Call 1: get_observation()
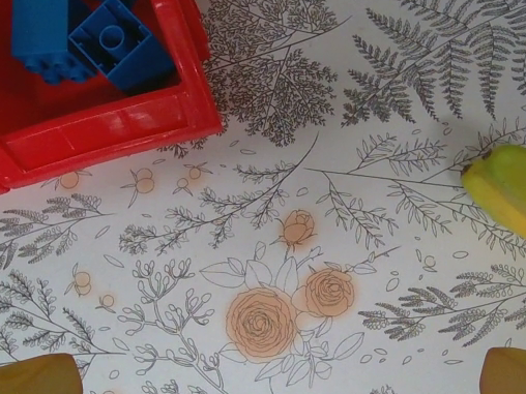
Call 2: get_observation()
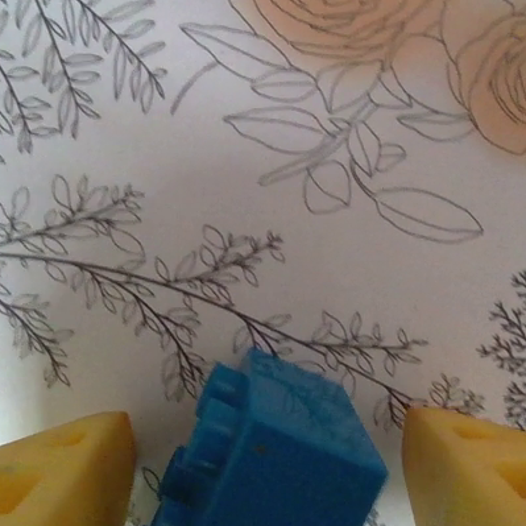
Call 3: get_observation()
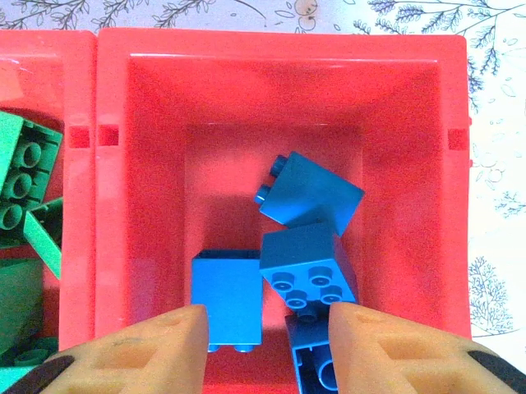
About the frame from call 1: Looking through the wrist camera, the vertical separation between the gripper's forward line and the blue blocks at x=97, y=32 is 7.1 cm up.
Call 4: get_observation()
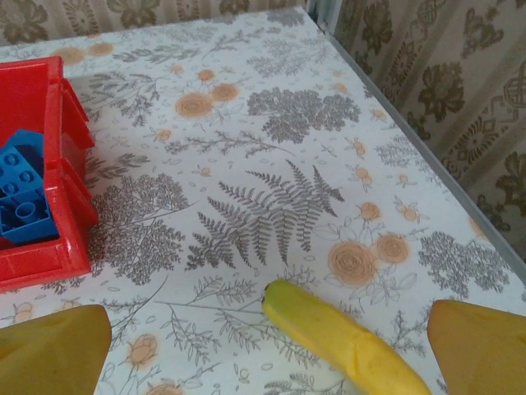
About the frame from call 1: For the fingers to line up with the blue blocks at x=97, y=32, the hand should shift 9.2 cm to the left.
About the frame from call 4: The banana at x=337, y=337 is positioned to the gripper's right.
